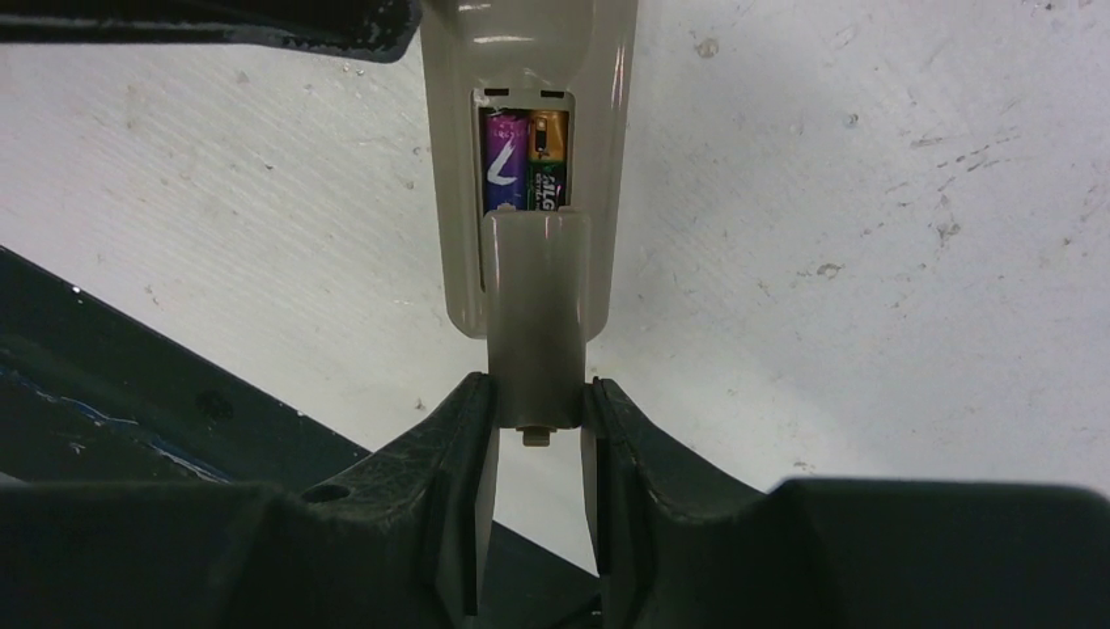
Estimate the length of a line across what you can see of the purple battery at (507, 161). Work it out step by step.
True span: about 1.1 cm
Endpoints: (483, 161), (526, 161)
Apparent span = 526 - 483 = 43 px
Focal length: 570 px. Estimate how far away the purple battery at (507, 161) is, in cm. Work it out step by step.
Distance from the camera = focal length * true span / apparent span = 570 * 1.1 / 43 = 14.6 cm
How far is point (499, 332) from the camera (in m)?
0.134
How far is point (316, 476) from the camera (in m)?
0.248
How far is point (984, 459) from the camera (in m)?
0.217
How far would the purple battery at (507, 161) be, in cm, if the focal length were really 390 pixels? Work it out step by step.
Distance from the camera = focal length * true span / apparent span = 390 * 1.1 / 43 = 10.0 cm
